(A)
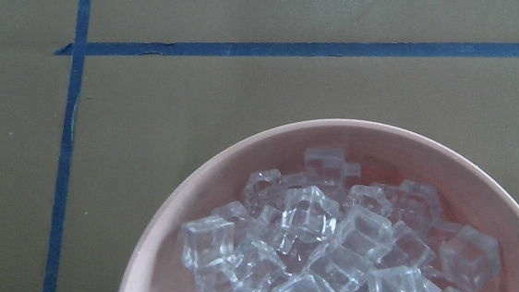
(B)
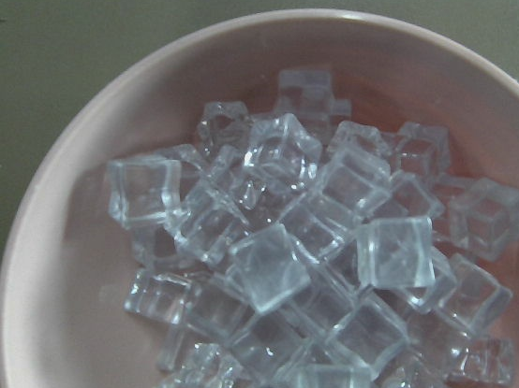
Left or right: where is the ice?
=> right
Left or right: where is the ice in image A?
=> right
